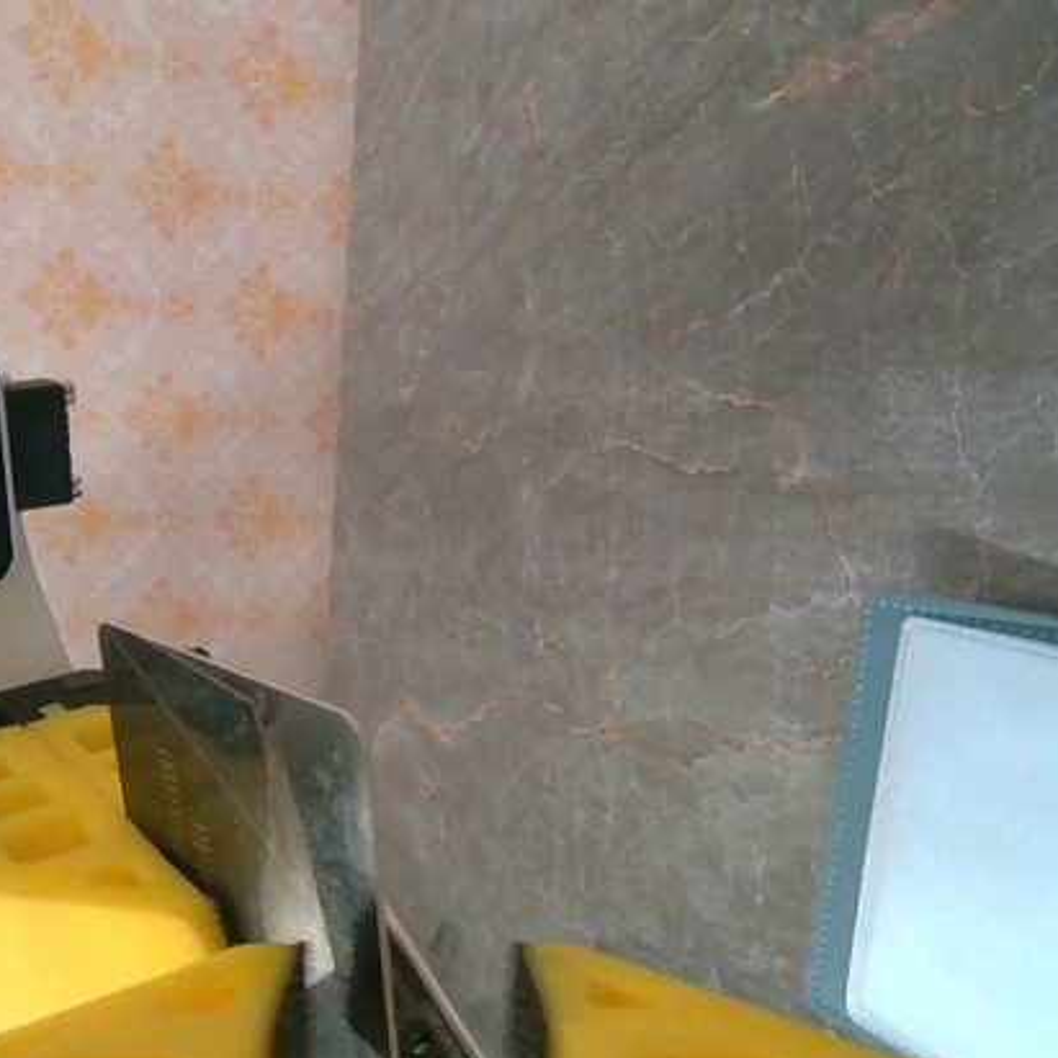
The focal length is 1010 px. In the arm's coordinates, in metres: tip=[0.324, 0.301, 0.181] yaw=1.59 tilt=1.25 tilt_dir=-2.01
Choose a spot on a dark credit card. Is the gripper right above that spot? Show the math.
Dark credit card: at (250, 776)
Where the gripper would land: (413, 987)
Offset right in the picture ≈ -0.014 m
Offset up in the picture ≈ 0.018 m
Picture right, in the arm's axes = (cos(yaw), sin(yaw)) = (cos(1.59), sin(1.59)) = (-0.019, 1.000)
Picture up, in the arm's axes = (-sin(yaw), cos(yaw)) = (-1.000, -0.019)
Move = offset right * picture right + offset up * picture up = -0.014 * (-0.019, 1.000) + 0.018 * (-1.000, -0.019) = (-0.018, -0.014) m
New position = tip + move = (0.324, 0.301) + (-0.018, -0.014) = (0.306, 0.287) m
Length of the move = sqrt((-0.018)^2 + (-0.014)^2) = 0.023 m
Lined up (within 0.02 m)? 0.023 >= 0.02, so no
